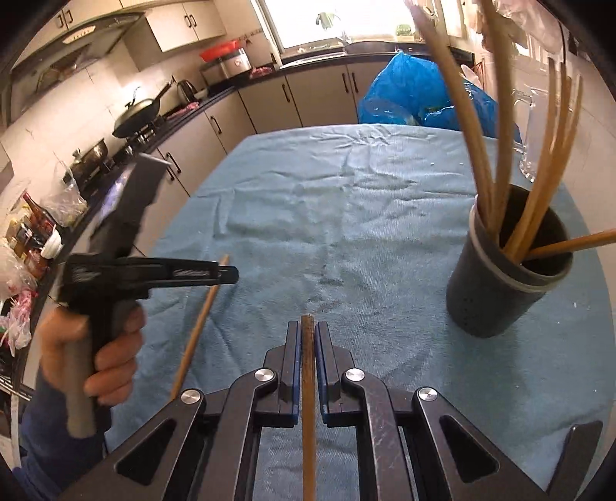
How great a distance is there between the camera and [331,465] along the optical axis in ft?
0.427

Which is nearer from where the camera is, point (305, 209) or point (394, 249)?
point (394, 249)

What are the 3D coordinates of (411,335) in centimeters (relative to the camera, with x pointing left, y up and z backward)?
(-8.9, -5.7, -17.5)

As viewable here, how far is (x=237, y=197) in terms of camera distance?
0.357m

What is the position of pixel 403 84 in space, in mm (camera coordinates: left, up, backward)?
(-279, 507, -466)

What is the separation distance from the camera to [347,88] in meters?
1.031

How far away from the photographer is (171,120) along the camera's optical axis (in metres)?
0.998

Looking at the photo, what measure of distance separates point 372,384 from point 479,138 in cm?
11.4

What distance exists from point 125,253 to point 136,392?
0.640 feet

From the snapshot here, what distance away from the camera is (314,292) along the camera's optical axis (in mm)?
224

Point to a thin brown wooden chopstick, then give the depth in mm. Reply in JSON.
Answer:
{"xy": [308, 405], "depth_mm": 104}

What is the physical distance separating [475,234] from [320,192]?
226 millimetres

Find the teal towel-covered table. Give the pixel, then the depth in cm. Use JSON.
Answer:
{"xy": [347, 216], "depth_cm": 27.0}

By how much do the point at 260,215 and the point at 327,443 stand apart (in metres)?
0.276

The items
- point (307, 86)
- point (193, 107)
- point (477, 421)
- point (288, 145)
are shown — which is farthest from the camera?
point (307, 86)

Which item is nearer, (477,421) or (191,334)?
(477,421)

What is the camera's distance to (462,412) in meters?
0.125

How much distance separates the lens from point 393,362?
16.7 cm

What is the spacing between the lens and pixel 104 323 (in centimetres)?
11.7
